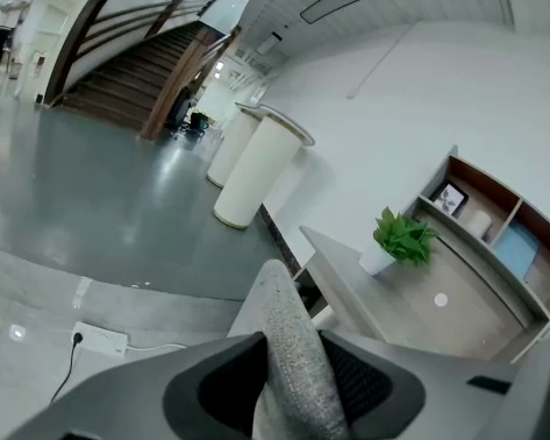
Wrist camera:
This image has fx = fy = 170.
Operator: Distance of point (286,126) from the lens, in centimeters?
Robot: 92.0
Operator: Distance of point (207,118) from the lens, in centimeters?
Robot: 381.4
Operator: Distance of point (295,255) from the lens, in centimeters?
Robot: 112.3
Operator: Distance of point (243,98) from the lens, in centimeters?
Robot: 484.0
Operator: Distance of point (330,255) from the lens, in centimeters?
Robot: 43.7
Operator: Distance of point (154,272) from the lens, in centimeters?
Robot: 55.0
